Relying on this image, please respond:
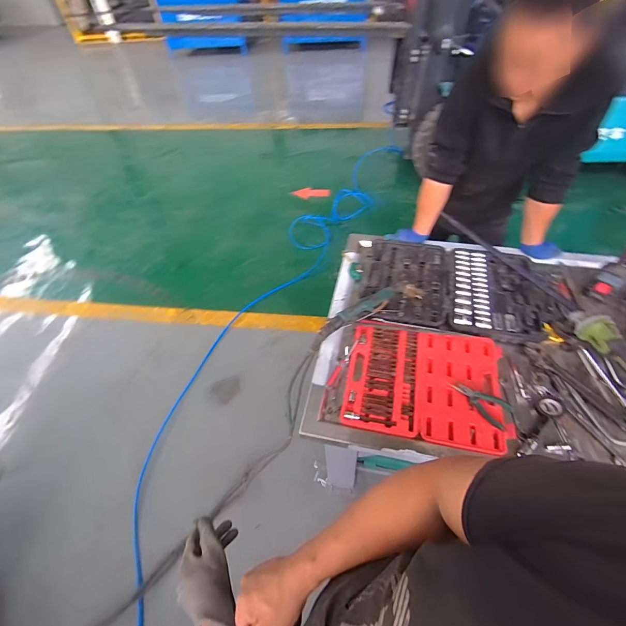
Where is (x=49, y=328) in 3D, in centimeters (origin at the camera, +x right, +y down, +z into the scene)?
(-179.6, 10.4, 230.9)

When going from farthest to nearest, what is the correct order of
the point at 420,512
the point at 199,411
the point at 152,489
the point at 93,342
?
the point at 93,342 > the point at 199,411 > the point at 152,489 > the point at 420,512

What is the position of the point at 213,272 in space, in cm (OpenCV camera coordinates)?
(-67.0, -27.3, 227.5)

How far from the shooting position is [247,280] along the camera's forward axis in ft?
7.40

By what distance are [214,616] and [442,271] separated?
3.134ft

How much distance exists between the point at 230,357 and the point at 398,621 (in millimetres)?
1619

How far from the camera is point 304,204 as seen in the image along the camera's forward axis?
251.2cm

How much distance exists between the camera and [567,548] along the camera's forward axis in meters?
0.24

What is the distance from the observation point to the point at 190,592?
495 mm

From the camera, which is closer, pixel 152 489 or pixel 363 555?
pixel 363 555

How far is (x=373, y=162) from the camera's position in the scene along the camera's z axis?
237.0 centimetres

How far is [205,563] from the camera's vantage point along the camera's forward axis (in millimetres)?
520

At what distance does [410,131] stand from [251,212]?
1.18 m

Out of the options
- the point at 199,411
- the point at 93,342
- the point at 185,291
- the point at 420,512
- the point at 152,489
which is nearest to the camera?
the point at 420,512

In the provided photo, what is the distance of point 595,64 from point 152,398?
2.07 meters

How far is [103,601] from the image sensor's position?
51.08 inches

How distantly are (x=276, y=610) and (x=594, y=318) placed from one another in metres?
0.87

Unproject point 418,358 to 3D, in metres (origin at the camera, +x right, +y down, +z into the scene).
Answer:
(0.277, 0.119, 0.891)

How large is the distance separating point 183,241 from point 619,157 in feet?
8.08

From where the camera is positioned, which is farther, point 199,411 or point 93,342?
point 93,342

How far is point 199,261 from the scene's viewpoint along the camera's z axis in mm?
2296

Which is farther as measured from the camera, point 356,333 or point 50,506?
point 50,506

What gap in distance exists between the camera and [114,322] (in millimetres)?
1913
